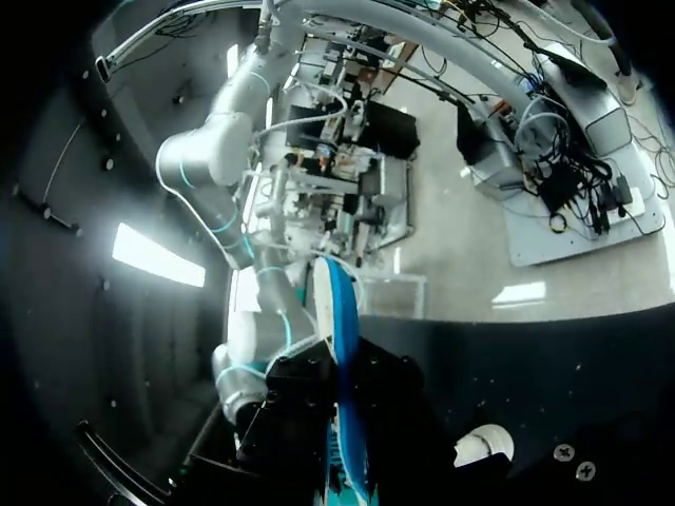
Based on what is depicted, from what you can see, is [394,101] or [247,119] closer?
[247,119]

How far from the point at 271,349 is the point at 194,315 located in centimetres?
497.1

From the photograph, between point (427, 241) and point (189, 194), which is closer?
point (189, 194)

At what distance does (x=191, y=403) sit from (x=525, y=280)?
5429mm

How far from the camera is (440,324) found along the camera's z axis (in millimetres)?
347

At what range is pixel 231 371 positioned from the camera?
32.6 centimetres

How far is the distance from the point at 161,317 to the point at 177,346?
0.85 m

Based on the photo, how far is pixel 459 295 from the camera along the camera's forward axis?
1.22 metres

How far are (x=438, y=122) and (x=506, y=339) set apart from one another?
6.399ft

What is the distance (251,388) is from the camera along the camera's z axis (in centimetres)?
30.3

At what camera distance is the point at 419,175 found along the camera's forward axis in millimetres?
1816

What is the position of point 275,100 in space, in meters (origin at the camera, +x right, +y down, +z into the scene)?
(-1.803, -4.186, 4.604)

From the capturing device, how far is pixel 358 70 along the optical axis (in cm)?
337.0

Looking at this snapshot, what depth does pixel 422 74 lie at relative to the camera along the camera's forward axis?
0.42 meters

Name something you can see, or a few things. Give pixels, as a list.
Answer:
- insole [335,328]

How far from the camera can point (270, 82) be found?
375 millimetres

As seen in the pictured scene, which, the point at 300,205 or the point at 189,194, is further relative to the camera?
the point at 300,205

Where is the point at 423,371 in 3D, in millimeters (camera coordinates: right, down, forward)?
(146, 207, 355)
